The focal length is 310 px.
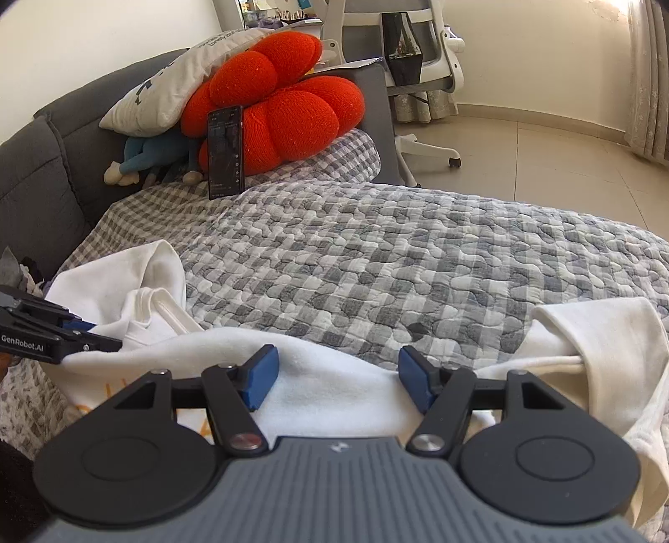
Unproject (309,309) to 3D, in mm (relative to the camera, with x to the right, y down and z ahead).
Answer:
(-23, 26, 253)

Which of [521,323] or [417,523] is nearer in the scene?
[417,523]

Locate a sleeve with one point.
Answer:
(606, 334)

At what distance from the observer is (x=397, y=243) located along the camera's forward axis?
29.1cm

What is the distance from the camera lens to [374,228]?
32.0 cm

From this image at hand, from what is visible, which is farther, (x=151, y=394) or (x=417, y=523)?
(x=151, y=394)

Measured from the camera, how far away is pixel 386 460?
1.95 inches

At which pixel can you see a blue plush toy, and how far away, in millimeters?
(146, 161), 610 millimeters

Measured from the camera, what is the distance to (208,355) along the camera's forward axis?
150 mm

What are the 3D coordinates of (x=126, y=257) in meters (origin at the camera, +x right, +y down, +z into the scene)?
(-0.241, -0.022, 0.297)

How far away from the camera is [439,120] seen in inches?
68.80

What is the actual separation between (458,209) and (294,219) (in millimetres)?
191

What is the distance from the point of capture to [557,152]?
4.050ft

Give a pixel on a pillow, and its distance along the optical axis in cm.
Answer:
[176, 92], 47.2 cm

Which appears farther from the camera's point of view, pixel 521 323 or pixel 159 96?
pixel 159 96

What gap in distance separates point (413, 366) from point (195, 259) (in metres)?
0.316

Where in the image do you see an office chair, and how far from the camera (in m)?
(418, 63), 0.795 m

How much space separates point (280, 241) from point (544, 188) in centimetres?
117.8

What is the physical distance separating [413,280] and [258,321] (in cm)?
13.4

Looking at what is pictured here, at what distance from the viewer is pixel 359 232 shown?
32.0 cm

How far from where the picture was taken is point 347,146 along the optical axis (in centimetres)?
62.8
